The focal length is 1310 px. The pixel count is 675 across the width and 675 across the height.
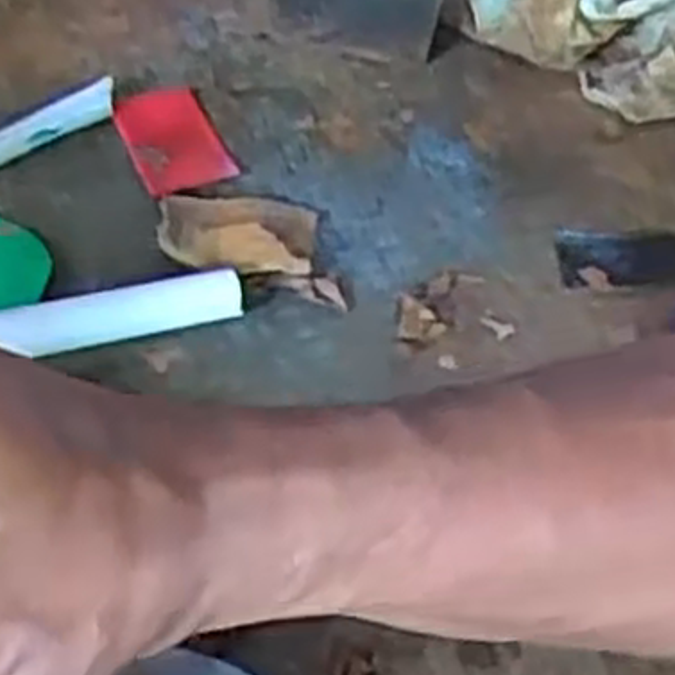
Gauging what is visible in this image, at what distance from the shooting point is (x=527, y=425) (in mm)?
271

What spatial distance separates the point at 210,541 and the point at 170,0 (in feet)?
1.747

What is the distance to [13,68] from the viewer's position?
68.5 cm

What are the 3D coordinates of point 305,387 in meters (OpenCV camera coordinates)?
(-0.014, 0.021, 0.557)

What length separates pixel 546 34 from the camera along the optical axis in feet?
2.189

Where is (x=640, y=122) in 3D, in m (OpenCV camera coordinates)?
(0.158, -0.113, 0.696)

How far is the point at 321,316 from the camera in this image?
1.922ft

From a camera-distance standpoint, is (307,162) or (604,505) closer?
(604,505)

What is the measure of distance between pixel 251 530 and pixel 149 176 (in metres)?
0.406

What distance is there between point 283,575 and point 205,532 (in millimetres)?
20

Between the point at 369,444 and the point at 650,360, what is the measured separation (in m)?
0.077

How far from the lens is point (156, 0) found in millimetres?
721

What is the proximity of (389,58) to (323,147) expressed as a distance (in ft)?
0.257

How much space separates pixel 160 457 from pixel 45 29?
20.10 inches

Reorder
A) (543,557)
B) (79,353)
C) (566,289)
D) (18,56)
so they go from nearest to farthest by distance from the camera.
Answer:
(543,557)
(79,353)
(566,289)
(18,56)

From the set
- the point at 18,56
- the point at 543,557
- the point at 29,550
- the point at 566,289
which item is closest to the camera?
the point at 29,550

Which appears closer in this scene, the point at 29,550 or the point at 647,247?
the point at 29,550

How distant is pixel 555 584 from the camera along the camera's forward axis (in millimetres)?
272

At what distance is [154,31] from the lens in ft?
2.294

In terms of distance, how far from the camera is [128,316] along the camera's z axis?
55.5 cm

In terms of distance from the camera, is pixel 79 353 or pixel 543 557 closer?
pixel 543 557

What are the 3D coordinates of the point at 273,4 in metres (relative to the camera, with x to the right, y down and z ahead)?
(-0.034, -0.177, 0.687)

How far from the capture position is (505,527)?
26.4 centimetres
